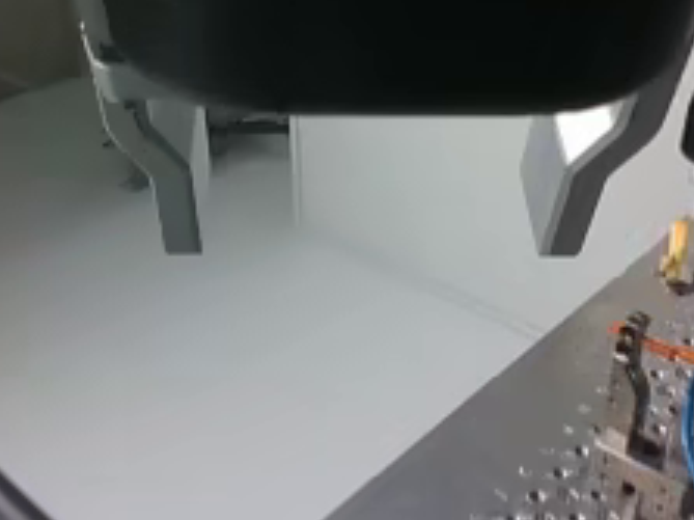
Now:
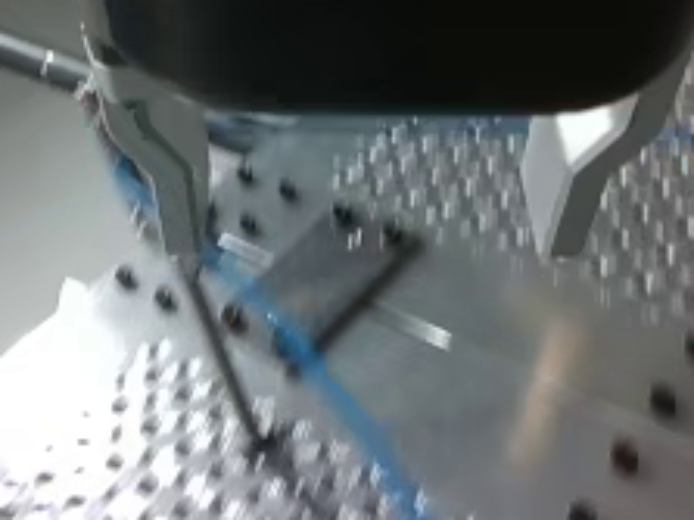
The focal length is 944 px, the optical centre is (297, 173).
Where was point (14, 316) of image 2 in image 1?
out of view
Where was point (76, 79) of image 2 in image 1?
out of view
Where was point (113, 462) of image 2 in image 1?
out of view
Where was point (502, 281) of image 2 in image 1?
out of view
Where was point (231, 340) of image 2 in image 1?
out of view
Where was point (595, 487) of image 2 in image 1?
out of view
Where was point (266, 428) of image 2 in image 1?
out of view
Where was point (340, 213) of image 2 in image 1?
out of view
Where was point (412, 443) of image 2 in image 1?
out of view
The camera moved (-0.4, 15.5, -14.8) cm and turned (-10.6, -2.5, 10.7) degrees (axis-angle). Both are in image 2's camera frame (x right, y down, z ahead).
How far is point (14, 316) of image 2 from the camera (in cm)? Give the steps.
In image 1: out of view, so can't triangulate
Depth by eye ≈ 152.1 cm
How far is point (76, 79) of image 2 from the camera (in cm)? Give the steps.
In image 1: out of view, so can't triangulate
Depth by eye ≈ 69.9 cm
